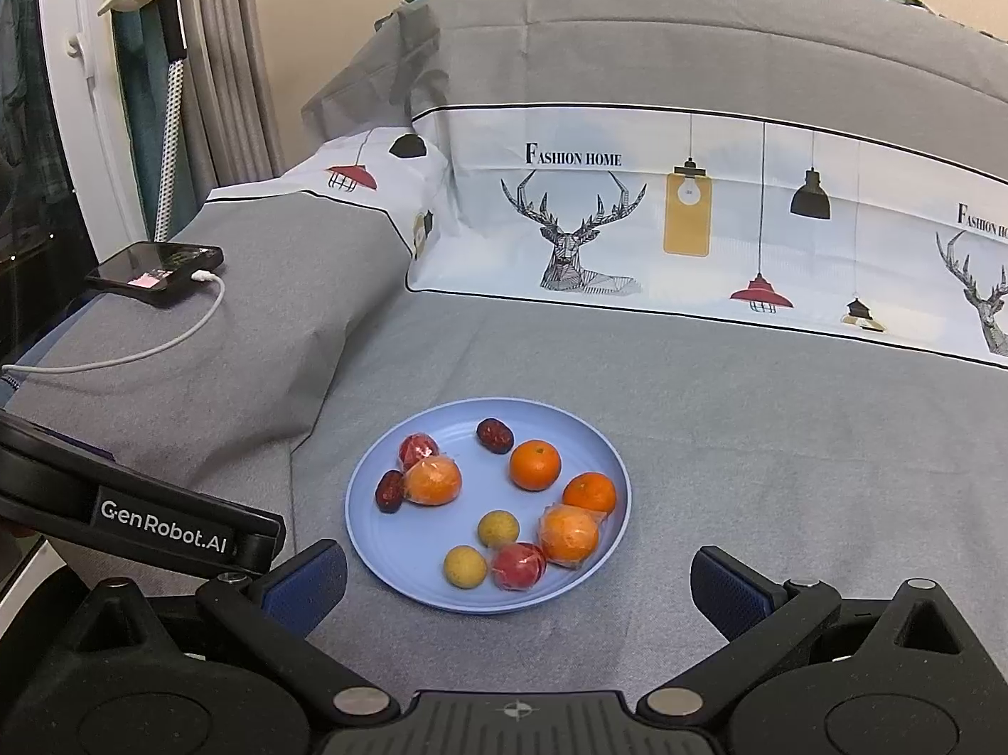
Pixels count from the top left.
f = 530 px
In camera directions, the light blue plate near x=403, y=547 must be moved to the black phone near x=151, y=272 by 229 mm left, 211 mm up and 3 mm forward.
The horizontal direction the black phone near x=151, y=272 must move in the image to reach the orange near x=533, y=467 is right.
Toward the orange near x=533, y=467, the black phone near x=151, y=272 must move in the image in this vertical direction: down.
